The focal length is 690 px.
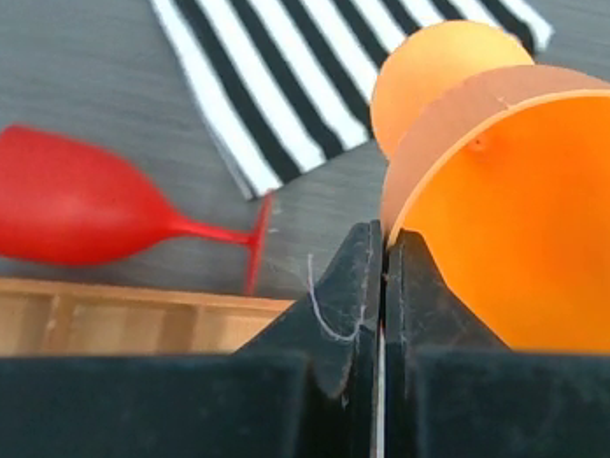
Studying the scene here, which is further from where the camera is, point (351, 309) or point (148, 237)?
point (148, 237)

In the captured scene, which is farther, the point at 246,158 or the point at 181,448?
the point at 246,158

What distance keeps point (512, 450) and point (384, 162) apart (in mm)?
500

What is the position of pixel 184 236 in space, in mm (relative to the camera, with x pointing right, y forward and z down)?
(-83, 499, 4)

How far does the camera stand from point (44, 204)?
0.420m

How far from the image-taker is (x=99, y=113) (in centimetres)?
51.4

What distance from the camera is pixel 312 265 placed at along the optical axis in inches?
19.75

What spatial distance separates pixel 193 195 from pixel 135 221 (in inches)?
2.77

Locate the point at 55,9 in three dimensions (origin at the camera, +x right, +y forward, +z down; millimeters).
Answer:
(-188, 530, -166)

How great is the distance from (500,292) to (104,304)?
1.117ft

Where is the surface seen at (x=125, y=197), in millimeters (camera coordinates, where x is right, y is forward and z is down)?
(-110, 441, -20)

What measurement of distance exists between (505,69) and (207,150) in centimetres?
39.1

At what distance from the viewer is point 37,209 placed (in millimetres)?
418

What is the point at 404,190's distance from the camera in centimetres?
12.8

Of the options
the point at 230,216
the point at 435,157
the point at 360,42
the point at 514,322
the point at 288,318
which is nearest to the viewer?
the point at 288,318

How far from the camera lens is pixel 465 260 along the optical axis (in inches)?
7.63

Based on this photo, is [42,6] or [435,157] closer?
[435,157]

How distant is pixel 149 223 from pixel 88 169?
0.161ft

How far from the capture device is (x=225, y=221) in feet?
1.651

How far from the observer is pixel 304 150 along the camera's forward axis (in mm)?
512

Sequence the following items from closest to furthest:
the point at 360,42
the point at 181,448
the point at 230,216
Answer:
the point at 181,448 < the point at 230,216 < the point at 360,42

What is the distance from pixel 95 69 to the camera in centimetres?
52.2

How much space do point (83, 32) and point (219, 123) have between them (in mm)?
127
